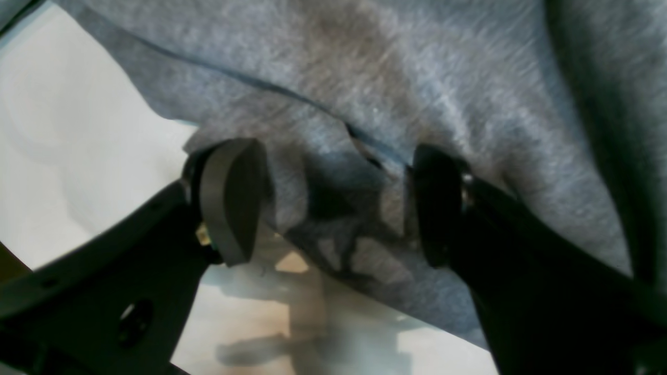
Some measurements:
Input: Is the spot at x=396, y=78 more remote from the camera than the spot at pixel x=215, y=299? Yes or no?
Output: No
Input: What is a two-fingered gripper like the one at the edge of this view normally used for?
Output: Grasping and holding objects
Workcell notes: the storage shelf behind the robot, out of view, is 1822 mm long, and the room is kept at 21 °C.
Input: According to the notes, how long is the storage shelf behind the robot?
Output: The storage shelf is 1822 mm long.
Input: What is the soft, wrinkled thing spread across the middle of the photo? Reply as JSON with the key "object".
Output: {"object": "grey cloth"}
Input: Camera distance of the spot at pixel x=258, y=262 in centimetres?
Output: 16.9
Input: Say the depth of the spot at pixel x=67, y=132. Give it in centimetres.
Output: 17.8
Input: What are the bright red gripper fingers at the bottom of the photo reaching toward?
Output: The fingers are black; they're at the fabric.
